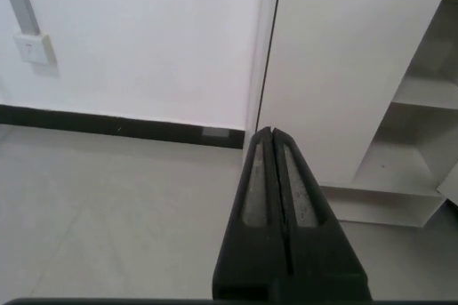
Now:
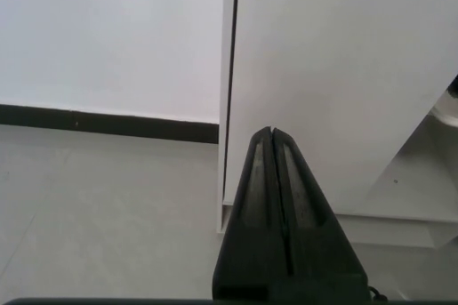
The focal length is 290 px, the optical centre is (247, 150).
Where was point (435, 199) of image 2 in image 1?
[414, 177]
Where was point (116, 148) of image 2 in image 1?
[153, 149]
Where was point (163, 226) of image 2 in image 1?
[197, 206]
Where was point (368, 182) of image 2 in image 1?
[362, 154]
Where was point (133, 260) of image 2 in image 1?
[175, 231]
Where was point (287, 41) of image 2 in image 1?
[308, 43]
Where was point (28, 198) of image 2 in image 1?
[83, 185]
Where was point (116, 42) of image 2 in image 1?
[167, 61]
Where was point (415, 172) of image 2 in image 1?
[397, 158]
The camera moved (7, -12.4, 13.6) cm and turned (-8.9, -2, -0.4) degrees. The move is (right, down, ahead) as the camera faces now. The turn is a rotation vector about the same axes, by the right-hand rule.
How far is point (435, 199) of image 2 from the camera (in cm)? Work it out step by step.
In image 1: (414, 177)
Lens distortion: small
Corrected for the turn = (414, 177) rotated by (8.9, 2, 0.4) degrees = (427, 133)
Disparity in y = 133 - 199 = -66 px
Pixels from centre = 133 - 150 = -17 px
Depth = (focal length × move down - pixels from centre × move ahead) / disparity = (290 × (-12.4) - (-17) × 13.6) / (-66) = (-3596 - (-231.2)) / (-66) = -3364.8 / (-66) = 51.0 cm
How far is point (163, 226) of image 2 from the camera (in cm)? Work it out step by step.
In image 1: (197, 206)
Lens distortion: small
Corrected for the turn = (197, 206) rotated by (8.9, 2, 0.4) degrees = (208, 160)
Disparity in y = 160 - 226 = -66 px
Pixels from centre = 160 - 150 = 10 px
Depth = (focal length × move down - pixels from centre × move ahead) / disparity = (290 × (-12.4) - 10 × 13.6) / (-66) = (-3596 - 136) / (-66) = -3732 / (-66) = 56.5 cm
